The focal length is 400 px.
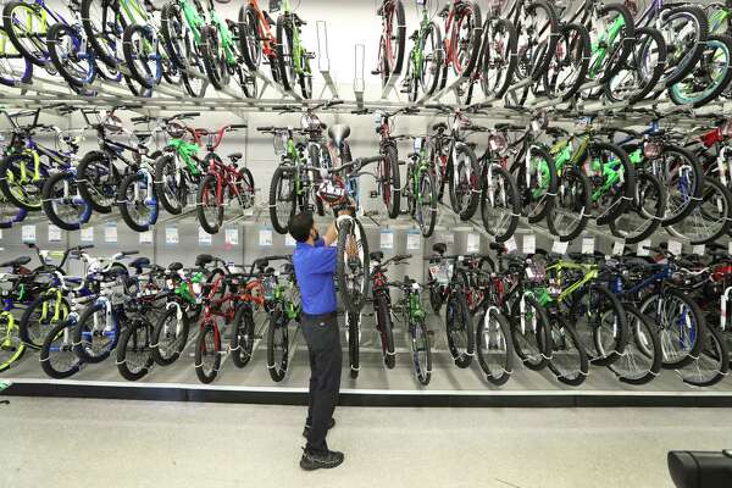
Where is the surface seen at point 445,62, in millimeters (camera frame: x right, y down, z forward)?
(672, -1523, 3322)

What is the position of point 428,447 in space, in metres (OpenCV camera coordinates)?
(0.45, 1.45, 2.81)

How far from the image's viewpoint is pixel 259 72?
3.35 m

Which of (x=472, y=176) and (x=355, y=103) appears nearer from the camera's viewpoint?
(x=472, y=176)

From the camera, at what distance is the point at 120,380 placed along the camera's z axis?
3371 millimetres

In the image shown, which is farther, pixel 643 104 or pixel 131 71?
pixel 643 104

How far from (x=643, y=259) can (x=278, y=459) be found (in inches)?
143

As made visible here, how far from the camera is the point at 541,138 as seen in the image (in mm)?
4707

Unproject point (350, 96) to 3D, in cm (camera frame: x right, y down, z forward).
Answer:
(-19, -180, 484)

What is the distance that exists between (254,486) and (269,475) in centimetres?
11

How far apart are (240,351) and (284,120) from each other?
9.27ft

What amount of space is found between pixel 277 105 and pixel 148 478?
3.13 metres

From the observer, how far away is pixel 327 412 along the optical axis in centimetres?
250

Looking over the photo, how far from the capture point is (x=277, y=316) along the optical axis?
335 cm

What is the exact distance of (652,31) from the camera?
271 cm

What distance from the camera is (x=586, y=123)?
3426 mm

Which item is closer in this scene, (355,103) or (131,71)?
(131,71)

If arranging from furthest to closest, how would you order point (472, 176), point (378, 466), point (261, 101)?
point (261, 101) > point (472, 176) > point (378, 466)

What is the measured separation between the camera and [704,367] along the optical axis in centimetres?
369

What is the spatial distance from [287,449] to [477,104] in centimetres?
329

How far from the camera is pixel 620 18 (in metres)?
3.06

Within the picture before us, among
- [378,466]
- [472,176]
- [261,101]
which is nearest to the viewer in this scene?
[378,466]

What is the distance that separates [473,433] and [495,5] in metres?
3.60
